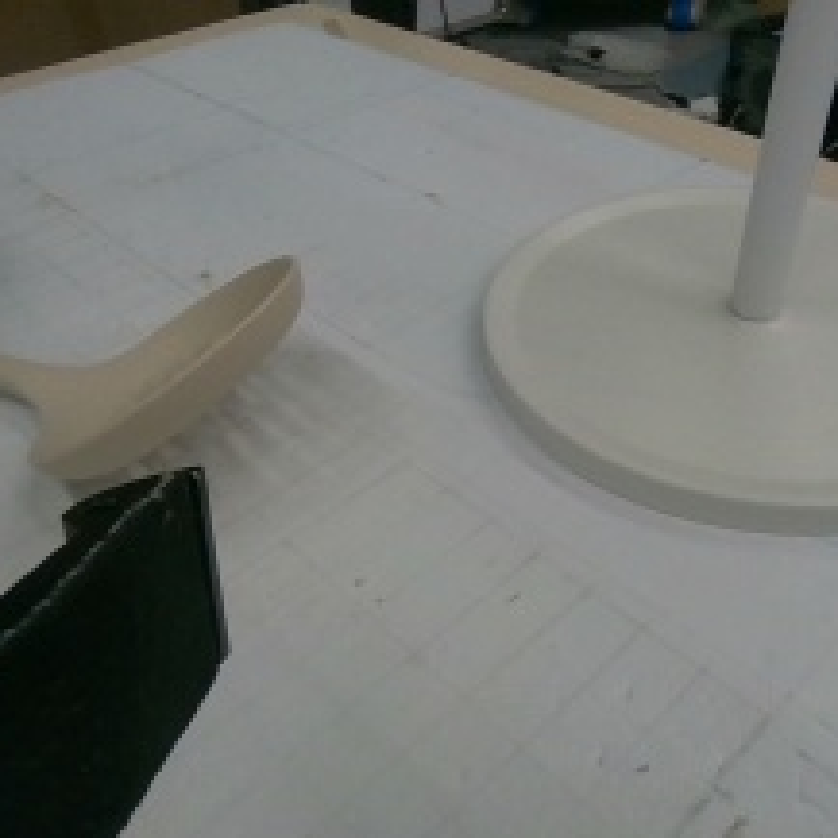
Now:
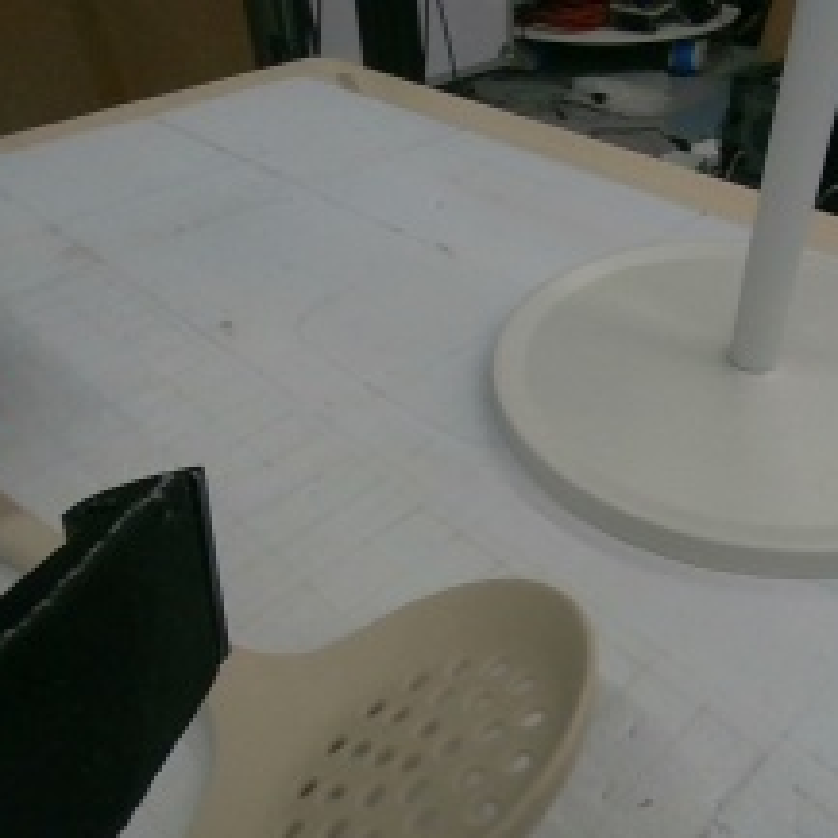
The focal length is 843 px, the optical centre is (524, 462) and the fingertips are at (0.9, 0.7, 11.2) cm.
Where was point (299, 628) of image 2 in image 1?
[280, 589]
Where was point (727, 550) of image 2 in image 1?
[730, 505]
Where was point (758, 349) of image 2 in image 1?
[761, 299]
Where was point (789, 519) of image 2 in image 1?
[794, 473]
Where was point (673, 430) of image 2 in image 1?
[673, 382]
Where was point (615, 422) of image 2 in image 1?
[612, 374]
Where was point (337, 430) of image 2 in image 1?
[320, 383]
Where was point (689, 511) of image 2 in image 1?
[689, 465]
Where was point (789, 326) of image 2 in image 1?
[794, 276]
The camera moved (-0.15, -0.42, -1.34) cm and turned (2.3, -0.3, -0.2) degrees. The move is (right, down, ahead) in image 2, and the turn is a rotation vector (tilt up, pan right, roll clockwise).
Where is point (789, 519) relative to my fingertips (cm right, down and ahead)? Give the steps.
Same point in image 1: (794, 473)
Lens distortion: small
Corrected for the turn = (794, 473) rotated by (-2.3, 0.3, 0.2) degrees = (799, 508)
Disparity in y = 508 − 519 = -11 px
Pixels from centre = 508 − 462 = 46 px
Depth = (focal length × move down − pixels from centre × move ahead) / disparity = (843 × (-0.42) − 46 × (-1.34)) / (-11) = (-354.06 − (-61.64)) / (-11) = -292.42 / (-11) = 26.6 cm
Right of the camera = (x − centre x) × depth / focal length = (789 − 524) × 26.6 / 843 = 8.4 cm
Down from the camera = (y − centre y) × depth / focal length = (519 − 462) × 26.6 / 843 = 1.8 cm
From the fingertips = (right, down, depth) − fingertips = (8.4, 1.8, 26.6) − (0.9, 0.7, 11.2) = (7.5, 1.1, 15.4) cm
Between the fingers? no
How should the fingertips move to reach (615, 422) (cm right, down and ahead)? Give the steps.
Same point in image 1: (612, 374)
Lens distortion: small
Corrected for the turn = (612, 374) rotated by (-2.3, 0.3, 0.2) degrees = (616, 408)
Disparity in y = 408 − 422 = -14 px
Pixels from centre = 408 − 462 = -54 px
Depth = (focal length × move down − pixels from centre × move ahead) / disparity = (843 × (-0.42) − (-54) × (-1.34)) / (-14) = (-354.06 − 72.36) / (-14) = -426.42 / (-14) = 30.5 cm
Right of the camera = (x − centre x) × depth / focal length = (615 − 524) × 30.5 / 843 = 3.3 cm
Down from the camera = (y − centre y) × depth / focal length = (422 − 462) × 30.5 / 843 = -1.4 cm
From the fingertips = (right, down, depth) − fingertips = (3.3, -1.4, 30.5) − (0.9, 0.7, 11.2) = (2.4, -2.1, 19.3) cm
Between the fingers? no
